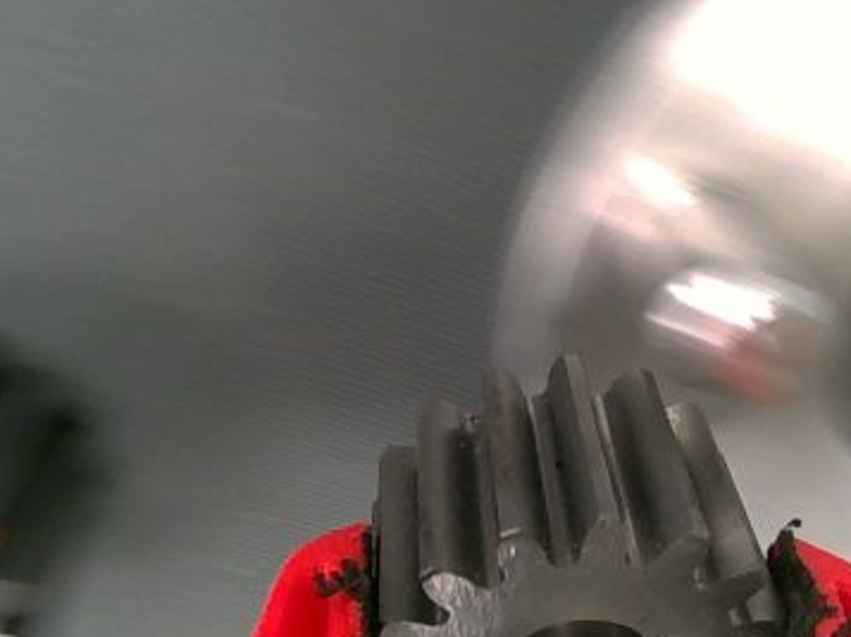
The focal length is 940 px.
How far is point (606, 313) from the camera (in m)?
0.125
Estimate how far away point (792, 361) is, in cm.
13.1
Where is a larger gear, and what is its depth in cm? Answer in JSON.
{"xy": [573, 569], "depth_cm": 8.0}
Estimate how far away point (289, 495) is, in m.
0.142
